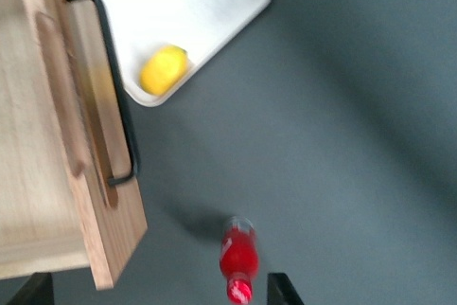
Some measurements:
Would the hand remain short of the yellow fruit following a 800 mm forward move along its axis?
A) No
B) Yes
A
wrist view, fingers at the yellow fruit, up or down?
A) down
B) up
B
